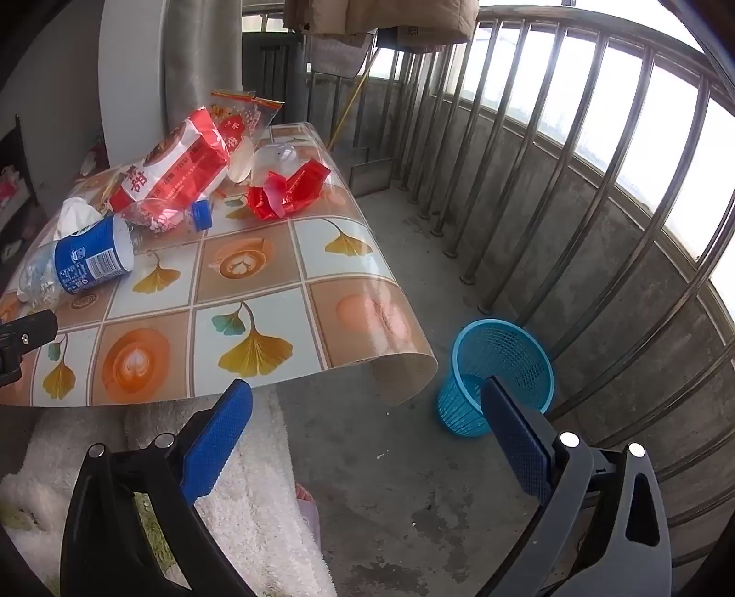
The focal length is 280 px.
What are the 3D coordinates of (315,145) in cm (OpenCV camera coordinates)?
(-10.4, -33.0, 51.3)

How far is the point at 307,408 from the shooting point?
63.9cm

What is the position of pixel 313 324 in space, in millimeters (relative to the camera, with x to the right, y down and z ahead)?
(-37, 14, 199)

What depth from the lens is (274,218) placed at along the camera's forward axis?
288 mm

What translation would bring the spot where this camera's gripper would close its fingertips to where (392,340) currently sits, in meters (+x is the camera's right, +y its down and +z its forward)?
(0.018, -0.011, 0.071)

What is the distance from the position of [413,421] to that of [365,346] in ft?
1.77

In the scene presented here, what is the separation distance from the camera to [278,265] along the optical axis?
240 millimetres

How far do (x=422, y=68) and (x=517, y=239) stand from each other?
1.06m

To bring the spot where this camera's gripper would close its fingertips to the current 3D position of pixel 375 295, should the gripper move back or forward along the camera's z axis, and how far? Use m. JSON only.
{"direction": "forward", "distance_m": 0.098}

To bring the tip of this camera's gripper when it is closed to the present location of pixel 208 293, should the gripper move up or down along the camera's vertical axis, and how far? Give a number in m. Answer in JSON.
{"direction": "up", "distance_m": 0.046}

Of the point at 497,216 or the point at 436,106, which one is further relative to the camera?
the point at 436,106

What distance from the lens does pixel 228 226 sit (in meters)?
0.28

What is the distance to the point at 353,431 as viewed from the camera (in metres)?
0.61

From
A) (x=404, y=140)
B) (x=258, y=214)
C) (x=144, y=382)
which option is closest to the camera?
(x=144, y=382)

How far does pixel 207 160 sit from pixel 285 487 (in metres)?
0.36

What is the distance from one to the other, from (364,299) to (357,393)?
0.52m

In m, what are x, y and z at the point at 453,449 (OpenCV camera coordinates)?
(0.216, 0.356, 0.607)

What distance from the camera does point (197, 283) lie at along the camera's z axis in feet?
0.72

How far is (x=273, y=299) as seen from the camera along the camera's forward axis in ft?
0.70

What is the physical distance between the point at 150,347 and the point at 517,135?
1101 mm

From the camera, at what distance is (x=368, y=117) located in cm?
146.4

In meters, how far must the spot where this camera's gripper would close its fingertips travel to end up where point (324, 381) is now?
0.60

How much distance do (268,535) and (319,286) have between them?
0.21 meters

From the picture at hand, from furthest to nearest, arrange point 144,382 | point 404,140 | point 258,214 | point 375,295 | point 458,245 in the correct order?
point 404,140 > point 458,245 > point 258,214 > point 375,295 > point 144,382

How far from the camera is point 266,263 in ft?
0.79

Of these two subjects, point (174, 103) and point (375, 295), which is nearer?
point (375, 295)
